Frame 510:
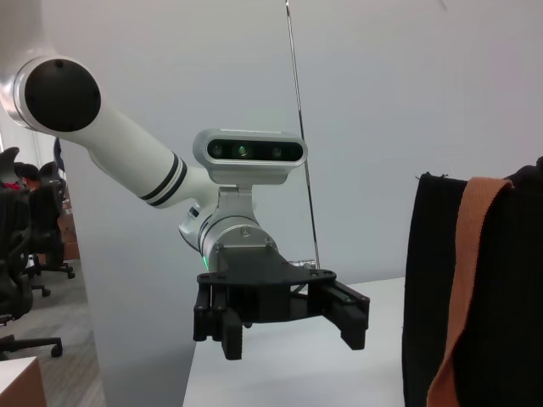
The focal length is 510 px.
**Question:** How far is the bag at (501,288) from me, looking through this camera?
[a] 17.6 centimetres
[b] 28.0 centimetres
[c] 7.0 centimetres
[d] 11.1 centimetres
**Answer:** [b]

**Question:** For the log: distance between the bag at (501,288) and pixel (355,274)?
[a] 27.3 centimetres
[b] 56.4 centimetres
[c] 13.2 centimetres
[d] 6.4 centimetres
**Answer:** [b]

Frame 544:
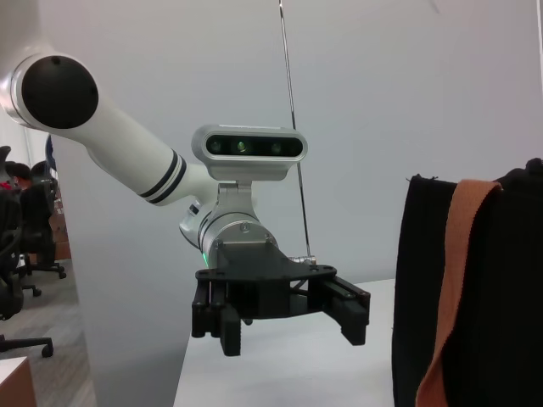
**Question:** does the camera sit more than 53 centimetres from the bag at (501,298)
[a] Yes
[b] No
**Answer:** [b]

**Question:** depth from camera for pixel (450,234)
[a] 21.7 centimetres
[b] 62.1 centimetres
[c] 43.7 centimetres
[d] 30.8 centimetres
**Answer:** [d]

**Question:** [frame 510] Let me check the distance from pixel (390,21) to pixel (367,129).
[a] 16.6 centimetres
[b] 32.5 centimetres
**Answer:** [a]

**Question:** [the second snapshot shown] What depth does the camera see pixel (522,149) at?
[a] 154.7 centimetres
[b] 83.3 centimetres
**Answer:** [b]

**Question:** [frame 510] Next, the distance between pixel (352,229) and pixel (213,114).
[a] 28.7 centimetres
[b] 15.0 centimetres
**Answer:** [a]

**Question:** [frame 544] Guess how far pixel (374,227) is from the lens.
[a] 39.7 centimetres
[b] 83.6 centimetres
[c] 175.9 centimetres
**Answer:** [b]

